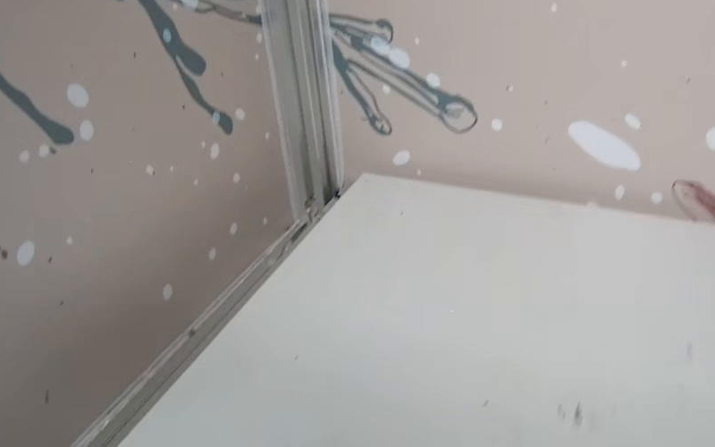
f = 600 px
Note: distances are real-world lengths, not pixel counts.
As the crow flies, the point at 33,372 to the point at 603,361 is 339mm.
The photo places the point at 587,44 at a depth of 453mm.
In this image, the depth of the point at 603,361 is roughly 357mm.
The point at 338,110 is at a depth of 582mm.
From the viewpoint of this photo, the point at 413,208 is 525mm away.
